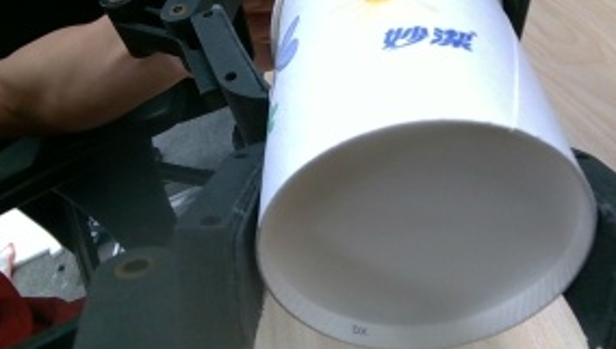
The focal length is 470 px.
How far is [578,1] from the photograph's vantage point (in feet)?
1.08

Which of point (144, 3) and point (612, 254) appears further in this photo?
point (144, 3)

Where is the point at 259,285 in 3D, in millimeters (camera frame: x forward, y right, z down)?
(73, -7, 16)

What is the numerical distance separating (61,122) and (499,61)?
0.42 meters

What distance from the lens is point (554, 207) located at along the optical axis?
0.06m

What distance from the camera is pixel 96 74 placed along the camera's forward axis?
14.57 inches

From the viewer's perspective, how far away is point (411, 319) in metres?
0.08

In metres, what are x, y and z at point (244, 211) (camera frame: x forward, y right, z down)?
(0.067, -0.009, 0.005)

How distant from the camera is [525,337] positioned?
194mm

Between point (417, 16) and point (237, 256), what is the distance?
4.2 cm

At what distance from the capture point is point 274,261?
67mm

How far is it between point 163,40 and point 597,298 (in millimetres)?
121

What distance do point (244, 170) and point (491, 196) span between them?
1.52 inches

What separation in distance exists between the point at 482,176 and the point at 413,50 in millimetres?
19

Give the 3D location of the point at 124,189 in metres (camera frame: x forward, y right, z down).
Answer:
(0.472, -0.172, 0.014)

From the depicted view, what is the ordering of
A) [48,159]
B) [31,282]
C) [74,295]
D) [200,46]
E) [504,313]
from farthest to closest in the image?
[31,282] > [74,295] > [48,159] > [200,46] > [504,313]

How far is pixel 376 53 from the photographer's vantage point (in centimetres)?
6.2

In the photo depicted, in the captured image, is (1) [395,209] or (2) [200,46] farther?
(2) [200,46]

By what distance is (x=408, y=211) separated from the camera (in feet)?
0.20

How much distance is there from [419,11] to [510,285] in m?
0.04

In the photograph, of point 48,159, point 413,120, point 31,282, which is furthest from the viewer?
point 31,282

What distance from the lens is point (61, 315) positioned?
38.0cm

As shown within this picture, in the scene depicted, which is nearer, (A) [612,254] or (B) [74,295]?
(A) [612,254]
